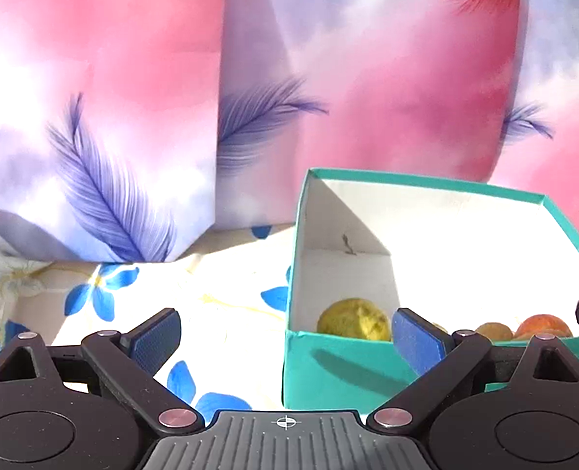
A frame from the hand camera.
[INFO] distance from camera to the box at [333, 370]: 9 inches
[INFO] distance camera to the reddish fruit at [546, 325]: 10 inches
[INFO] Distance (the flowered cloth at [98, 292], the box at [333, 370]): 11 inches
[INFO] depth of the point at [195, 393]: 11 inches
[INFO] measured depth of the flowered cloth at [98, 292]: 14 inches
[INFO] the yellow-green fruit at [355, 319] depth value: 11 inches
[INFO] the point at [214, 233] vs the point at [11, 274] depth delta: 5 inches
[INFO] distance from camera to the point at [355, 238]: 16 inches
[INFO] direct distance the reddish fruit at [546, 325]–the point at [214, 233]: 15 inches
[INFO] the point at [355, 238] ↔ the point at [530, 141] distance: 12 inches
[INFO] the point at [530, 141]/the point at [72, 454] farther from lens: the point at [530, 141]
